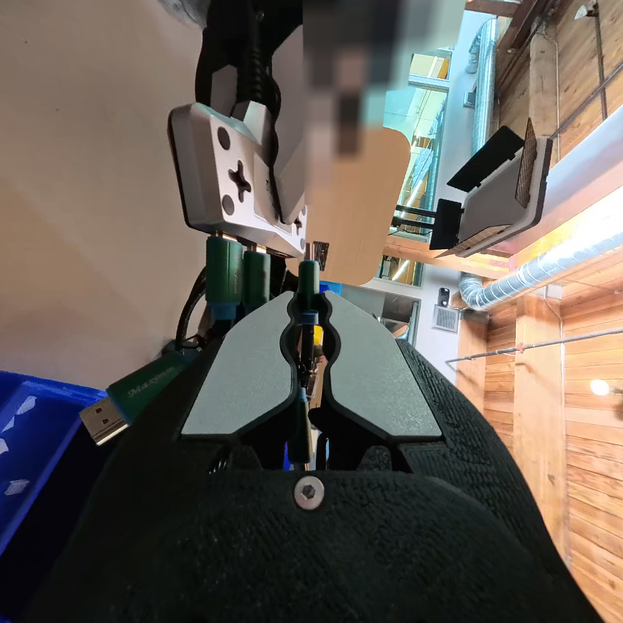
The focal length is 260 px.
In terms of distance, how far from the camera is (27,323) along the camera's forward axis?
250 mm

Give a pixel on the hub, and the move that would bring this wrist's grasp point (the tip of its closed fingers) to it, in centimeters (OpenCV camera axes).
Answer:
(215, 175), offset (-3.2, -3.9, -5.4)

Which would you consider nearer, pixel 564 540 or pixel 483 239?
pixel 483 239

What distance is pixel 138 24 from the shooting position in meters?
0.291

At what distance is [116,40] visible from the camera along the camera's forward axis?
271 millimetres

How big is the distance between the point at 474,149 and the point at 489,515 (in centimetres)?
567.9

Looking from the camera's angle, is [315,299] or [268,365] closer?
[268,365]

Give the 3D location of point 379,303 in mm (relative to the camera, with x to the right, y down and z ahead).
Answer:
(1132, -128, 4375)

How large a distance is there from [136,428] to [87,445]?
370 millimetres

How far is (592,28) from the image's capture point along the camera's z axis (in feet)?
10.812

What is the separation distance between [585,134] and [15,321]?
485.8 centimetres

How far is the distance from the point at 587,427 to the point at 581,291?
4.256ft

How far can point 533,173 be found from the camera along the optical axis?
568 mm

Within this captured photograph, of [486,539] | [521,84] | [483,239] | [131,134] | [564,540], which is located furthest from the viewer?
[521,84]

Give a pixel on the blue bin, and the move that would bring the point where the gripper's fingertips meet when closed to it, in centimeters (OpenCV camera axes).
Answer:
(30,438), offset (-29.4, 14.1, 13.0)

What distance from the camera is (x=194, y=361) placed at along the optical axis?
0.085 meters

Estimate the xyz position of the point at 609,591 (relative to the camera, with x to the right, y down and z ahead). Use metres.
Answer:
(2.199, 2.063, 1.929)

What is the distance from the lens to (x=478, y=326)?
4040 mm

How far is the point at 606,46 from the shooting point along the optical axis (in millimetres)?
3036
